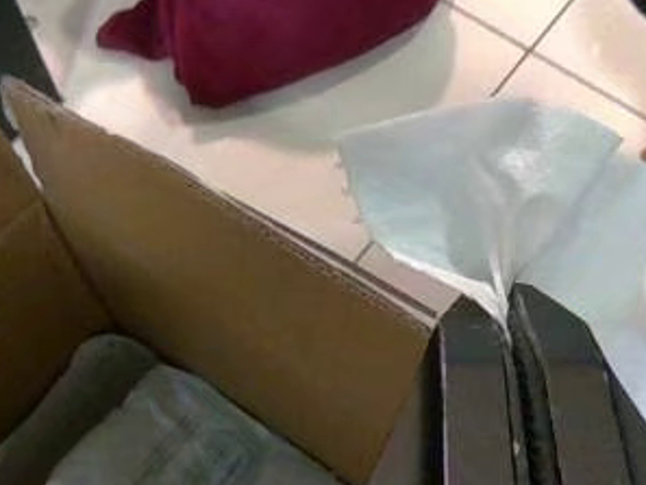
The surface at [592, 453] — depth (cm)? It's about 7.4 cm away.
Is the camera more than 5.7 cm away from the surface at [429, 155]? Yes.
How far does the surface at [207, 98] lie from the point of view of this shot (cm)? 92.8 cm or so.
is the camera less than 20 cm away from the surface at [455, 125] Yes.
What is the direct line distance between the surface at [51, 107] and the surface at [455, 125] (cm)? Close to 32.3 cm.
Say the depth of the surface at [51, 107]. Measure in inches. Approximately 16.4 in.
